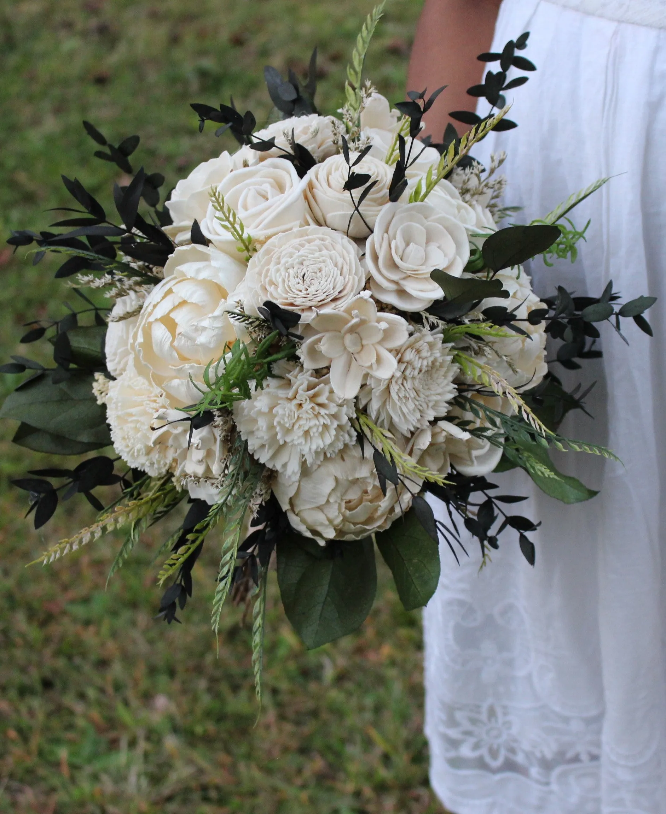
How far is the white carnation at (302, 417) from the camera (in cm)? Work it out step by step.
Edges: (259, 461), (352, 400)
Physical span ~ 5.5 cm
Span in the image = sqrt((352 - 259)**2 + (461 - 400)**2) = 111 px
Focal length ~ 1970 px
Distance from the camera = focal length * physical span / span in the image = 1970 * 5.5 / 111 = 97.6 cm
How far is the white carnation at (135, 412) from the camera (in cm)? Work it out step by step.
Edges: (131, 361), (143, 471)
Physical span ~ 5.6 cm
Span in the image = sqrt((143 - 131)**2 + (471 - 361)**2) = 111 px
Distance from the camera = focal length * physical span / span in the image = 1970 * 5.6 / 111 = 99.4 cm
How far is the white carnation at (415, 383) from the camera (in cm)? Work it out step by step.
Edges: (373, 420), (449, 345)
Physical span ~ 5.3 cm
Span in the image = sqrt((449 - 373)**2 + (420 - 345)**2) = 107 px
Distance from the camera = focal length * physical span / span in the image = 1970 * 5.3 / 107 = 97.6 cm
